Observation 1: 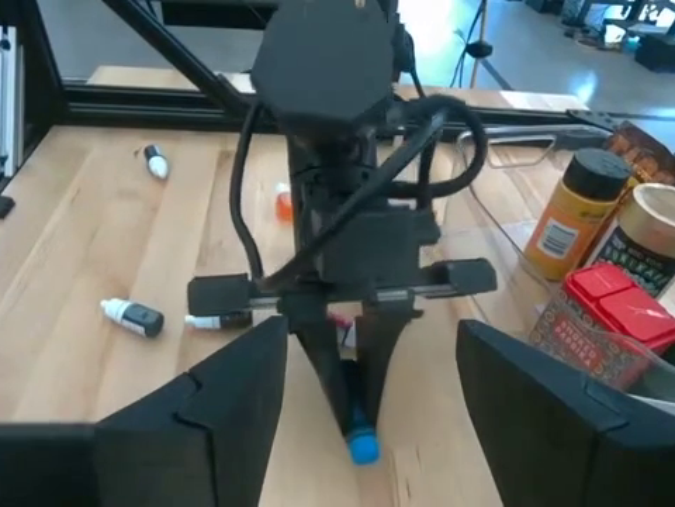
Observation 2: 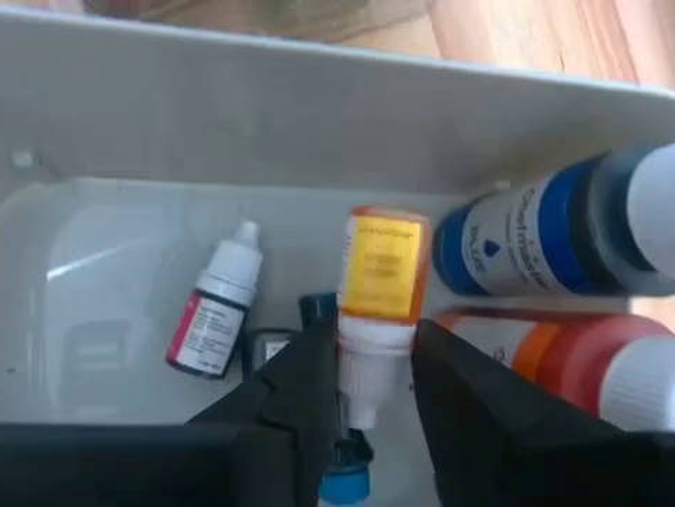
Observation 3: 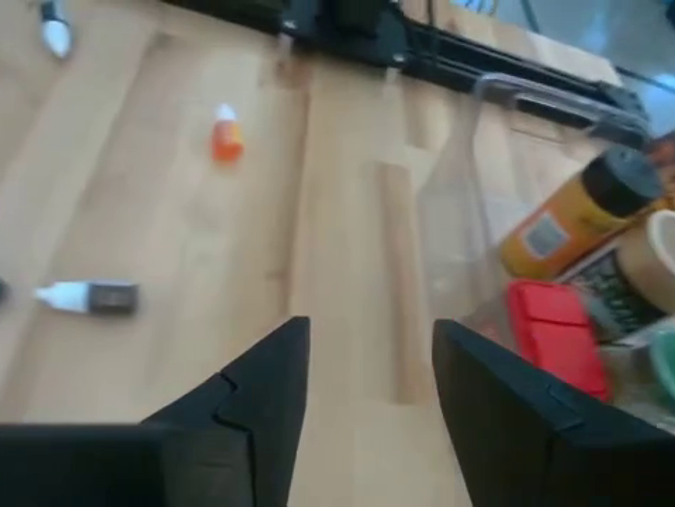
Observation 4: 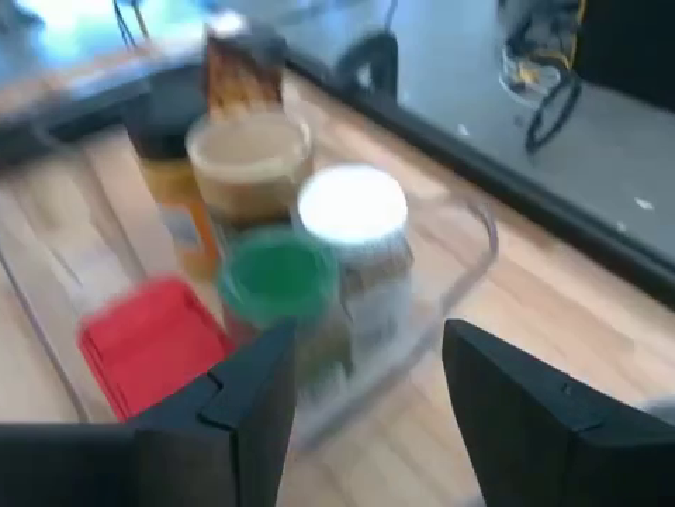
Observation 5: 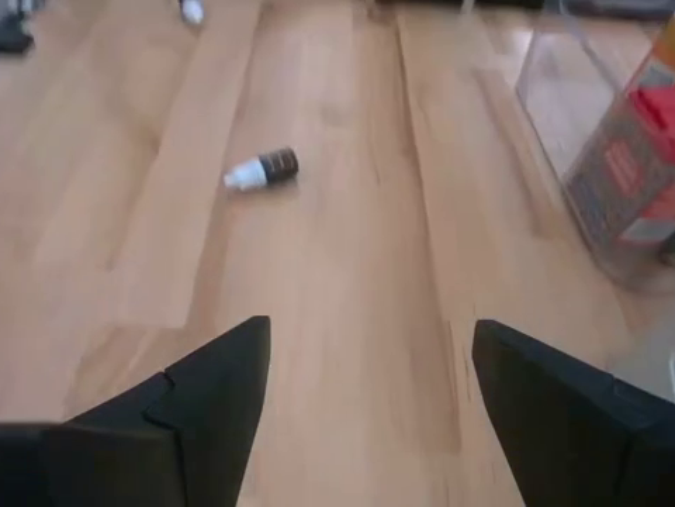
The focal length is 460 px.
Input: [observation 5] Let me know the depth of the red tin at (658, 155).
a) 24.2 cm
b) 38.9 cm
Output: a) 24.2 cm
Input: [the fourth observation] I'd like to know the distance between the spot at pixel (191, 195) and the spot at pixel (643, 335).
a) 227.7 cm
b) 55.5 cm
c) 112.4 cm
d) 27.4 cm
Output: d) 27.4 cm
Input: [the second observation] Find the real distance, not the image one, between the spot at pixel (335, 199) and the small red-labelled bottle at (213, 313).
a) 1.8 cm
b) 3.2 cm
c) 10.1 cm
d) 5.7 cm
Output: d) 5.7 cm
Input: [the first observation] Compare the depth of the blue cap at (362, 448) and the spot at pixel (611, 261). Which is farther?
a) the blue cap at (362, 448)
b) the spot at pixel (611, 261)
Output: b) the spot at pixel (611, 261)
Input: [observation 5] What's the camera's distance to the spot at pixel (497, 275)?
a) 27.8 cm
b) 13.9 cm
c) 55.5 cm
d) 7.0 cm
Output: a) 27.8 cm
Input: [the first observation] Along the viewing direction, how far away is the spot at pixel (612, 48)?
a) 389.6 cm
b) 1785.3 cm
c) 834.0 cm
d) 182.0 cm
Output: a) 389.6 cm
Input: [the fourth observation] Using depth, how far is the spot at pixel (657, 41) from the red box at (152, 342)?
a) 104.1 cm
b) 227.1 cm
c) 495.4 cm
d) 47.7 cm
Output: b) 227.1 cm
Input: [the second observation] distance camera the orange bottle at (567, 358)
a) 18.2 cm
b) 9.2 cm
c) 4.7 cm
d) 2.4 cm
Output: b) 9.2 cm
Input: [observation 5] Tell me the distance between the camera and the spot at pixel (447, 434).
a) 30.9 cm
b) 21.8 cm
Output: b) 21.8 cm
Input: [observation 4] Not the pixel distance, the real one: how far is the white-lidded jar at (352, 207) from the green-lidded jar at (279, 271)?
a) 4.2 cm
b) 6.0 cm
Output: a) 4.2 cm
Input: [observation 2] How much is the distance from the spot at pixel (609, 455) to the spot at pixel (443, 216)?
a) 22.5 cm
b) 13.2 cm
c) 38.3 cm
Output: b) 13.2 cm
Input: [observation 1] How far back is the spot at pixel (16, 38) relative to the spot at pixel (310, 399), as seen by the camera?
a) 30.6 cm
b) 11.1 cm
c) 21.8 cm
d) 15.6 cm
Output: d) 15.6 cm
